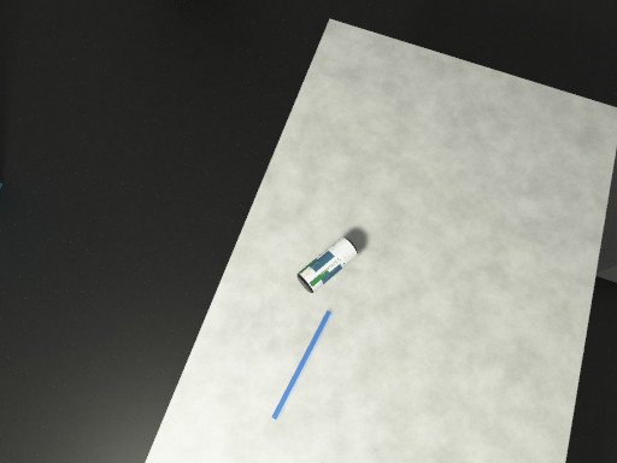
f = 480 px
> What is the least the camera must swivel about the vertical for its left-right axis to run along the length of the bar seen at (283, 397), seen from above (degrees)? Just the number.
62
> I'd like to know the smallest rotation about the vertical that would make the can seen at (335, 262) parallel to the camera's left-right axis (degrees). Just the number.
41
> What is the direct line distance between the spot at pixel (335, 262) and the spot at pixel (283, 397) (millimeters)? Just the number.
291
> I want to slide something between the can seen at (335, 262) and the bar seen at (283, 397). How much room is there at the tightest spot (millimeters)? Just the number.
47
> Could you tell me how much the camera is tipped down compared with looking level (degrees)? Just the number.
72
